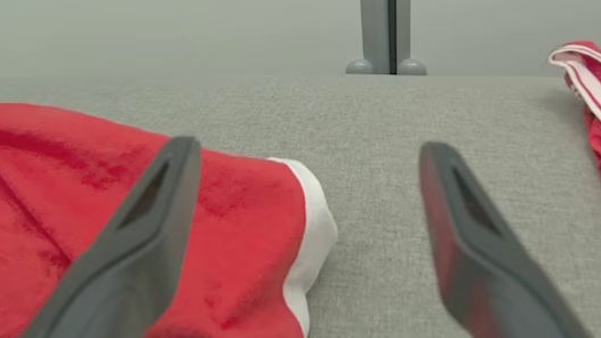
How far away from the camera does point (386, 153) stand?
1.168ft

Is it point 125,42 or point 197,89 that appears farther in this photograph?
point 125,42

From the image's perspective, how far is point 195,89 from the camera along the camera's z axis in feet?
1.550

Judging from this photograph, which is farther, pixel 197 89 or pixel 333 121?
pixel 197 89

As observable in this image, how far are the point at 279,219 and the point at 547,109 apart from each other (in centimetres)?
25.6

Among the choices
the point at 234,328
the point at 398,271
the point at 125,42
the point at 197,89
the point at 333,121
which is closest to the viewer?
the point at 234,328

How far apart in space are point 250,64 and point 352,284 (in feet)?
1.876

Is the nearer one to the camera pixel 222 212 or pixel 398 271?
pixel 222 212

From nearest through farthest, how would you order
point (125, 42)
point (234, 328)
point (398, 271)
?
point (234, 328) < point (398, 271) < point (125, 42)

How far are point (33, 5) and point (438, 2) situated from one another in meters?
0.599

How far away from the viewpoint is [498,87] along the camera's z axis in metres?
0.437

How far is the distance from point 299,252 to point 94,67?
740 millimetres

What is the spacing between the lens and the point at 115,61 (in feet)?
2.809

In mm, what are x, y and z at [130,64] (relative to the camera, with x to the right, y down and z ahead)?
(-261, -163, 851)

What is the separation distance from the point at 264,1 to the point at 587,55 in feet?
1.535

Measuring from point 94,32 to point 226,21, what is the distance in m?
0.220

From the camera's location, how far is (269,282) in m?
0.225

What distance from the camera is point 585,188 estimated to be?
0.310 meters

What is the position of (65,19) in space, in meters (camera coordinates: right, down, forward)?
(-0.357, -0.228, 0.836)

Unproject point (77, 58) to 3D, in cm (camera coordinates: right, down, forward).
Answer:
(-35.3, -17.6, 87.5)

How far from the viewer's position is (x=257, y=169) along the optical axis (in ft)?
0.780

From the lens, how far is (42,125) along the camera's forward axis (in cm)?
23.2

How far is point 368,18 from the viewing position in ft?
2.368
